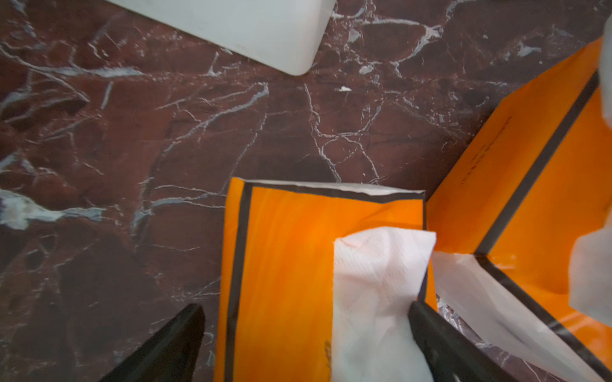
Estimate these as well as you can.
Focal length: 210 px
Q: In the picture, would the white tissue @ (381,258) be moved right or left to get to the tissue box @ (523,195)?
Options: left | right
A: right
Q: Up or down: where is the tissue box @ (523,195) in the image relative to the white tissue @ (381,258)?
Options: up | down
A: up
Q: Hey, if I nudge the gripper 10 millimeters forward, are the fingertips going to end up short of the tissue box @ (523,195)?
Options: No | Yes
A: Yes
